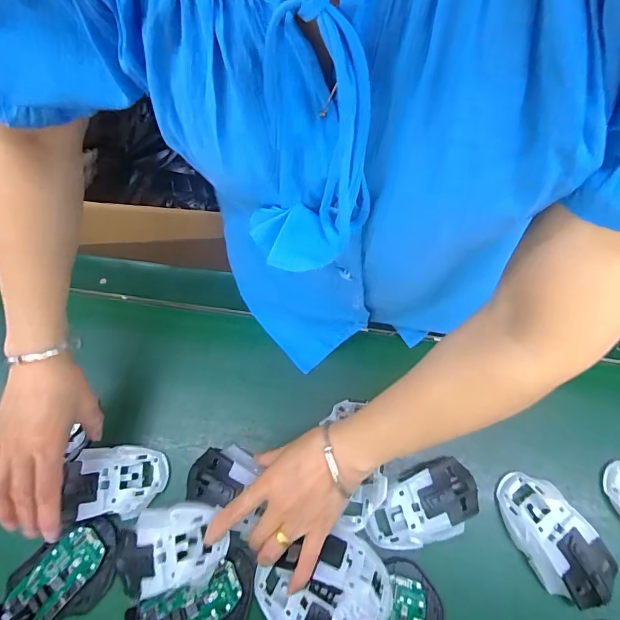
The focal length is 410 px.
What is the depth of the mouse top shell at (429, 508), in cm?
40.4
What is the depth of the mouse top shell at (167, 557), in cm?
38.6
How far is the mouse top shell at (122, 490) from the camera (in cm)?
41.4
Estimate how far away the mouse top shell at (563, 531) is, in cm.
39.0
